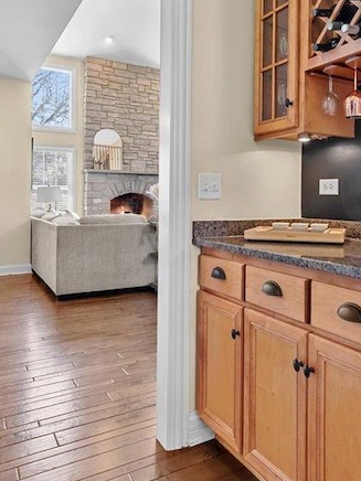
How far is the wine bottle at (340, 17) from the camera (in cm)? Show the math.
Opposite edges: (326, 26), (358, 26)
Real size ≈ 12.8 cm
Apparent size = 358 - 326 = 32 px
Focal length ≈ 440 px
Distance = focal length * real size / apparent size = 440 * 12.8 / 32 = 176.0 cm
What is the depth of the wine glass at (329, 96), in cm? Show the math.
Opposite edges: (331, 76), (328, 116)
Real size ≈ 16.9 cm
Apparent size = sqrt((331 - 328)^2 + (116 - 76)^2) = 40 px
Distance = focal length * real size / apparent size = 440 * 16.9 / 40 = 185.9 cm
